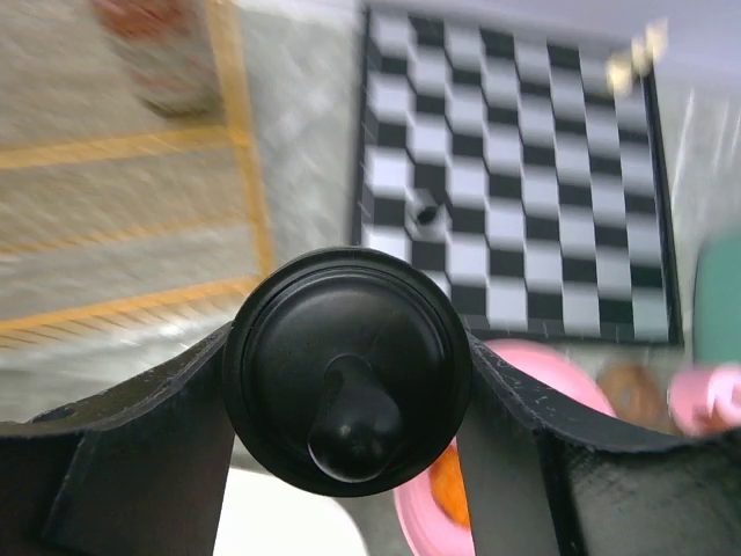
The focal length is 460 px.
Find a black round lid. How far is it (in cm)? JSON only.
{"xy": [349, 364], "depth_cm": 10.3}
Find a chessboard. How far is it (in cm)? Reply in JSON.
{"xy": [513, 180], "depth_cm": 40.9}
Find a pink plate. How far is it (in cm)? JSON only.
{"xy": [433, 535], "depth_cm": 34.7}
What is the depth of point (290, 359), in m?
0.109
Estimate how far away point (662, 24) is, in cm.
45.8
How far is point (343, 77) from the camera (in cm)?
42.0
